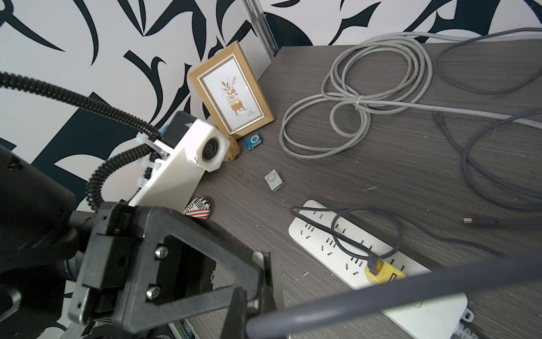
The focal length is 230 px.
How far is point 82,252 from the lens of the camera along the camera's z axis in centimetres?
16.6

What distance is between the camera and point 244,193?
0.52 meters

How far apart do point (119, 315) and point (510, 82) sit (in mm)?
574

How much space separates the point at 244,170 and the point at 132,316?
44.0 centimetres

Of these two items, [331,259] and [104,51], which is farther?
[104,51]

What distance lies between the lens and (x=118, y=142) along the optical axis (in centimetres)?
52.8

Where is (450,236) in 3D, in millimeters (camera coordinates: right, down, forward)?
(242, 84, 328)

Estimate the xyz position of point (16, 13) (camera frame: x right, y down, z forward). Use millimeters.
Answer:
(-433, -249, 353)

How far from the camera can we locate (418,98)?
43.8cm

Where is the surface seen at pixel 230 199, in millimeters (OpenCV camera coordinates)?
(-99, 67, 532)

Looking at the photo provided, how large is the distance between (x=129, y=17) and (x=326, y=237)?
580 millimetres

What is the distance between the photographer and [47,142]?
1.410 ft

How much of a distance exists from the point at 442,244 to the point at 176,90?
63.1 cm

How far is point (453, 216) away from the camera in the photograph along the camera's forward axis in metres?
0.34

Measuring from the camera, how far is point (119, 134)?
0.52 m

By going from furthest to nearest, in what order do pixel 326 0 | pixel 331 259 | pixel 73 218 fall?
pixel 326 0
pixel 331 259
pixel 73 218

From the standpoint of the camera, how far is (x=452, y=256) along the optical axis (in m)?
0.32

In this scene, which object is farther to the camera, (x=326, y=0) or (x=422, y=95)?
(x=326, y=0)

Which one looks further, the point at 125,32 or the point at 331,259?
the point at 125,32

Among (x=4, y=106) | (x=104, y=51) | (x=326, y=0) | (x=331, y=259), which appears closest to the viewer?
(x=331, y=259)

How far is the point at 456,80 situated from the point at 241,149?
45.2 cm

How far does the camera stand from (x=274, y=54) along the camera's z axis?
779 mm

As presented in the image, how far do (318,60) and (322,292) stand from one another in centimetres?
52.8
